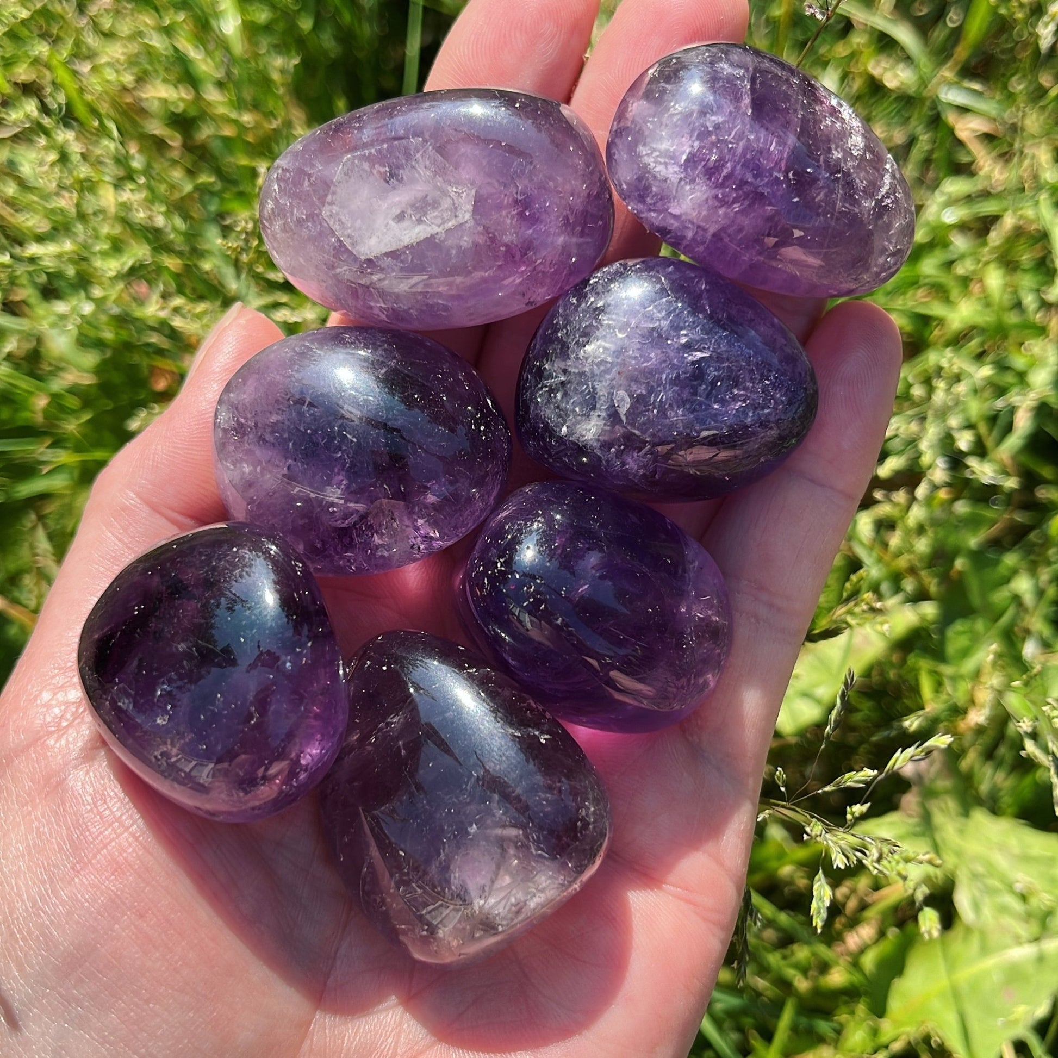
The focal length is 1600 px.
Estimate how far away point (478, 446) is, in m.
0.206
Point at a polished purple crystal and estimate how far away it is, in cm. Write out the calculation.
Position in the image: (441, 209)
Edges: (263, 224), (609, 193)
Size in pixels = √((609 - 263)² + (224 - 193)²) = 347 px
True size ≈ 4.5 cm
Distance from the camera = focal length · true size / size in pixels = 1600 · 4.5 / 347 = 20.7 cm
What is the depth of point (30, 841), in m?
0.192
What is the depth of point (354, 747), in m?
0.199
